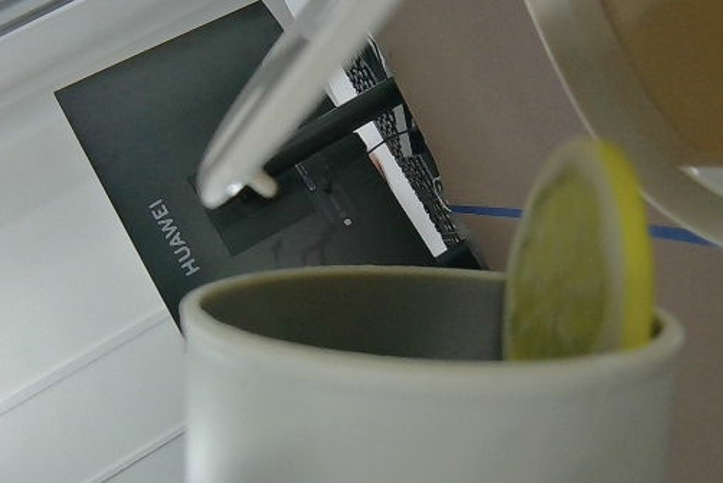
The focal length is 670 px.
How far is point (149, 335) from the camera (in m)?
2.556
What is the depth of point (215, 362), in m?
0.109
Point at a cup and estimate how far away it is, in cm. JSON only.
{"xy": [367, 443], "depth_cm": 9.4}
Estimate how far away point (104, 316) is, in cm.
251.9
